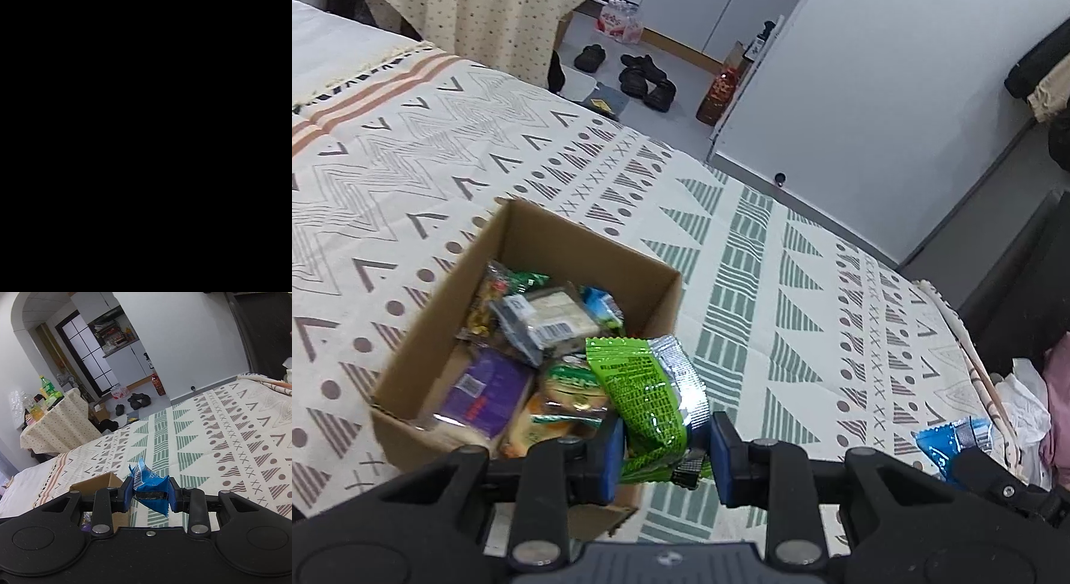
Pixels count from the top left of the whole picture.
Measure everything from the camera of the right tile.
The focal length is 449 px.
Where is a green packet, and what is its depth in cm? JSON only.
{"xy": [649, 394], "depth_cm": 14.1}
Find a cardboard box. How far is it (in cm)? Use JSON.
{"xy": [528, 335], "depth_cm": 29.1}
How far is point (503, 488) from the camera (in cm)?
9.0
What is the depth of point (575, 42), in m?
1.938
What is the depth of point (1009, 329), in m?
0.642
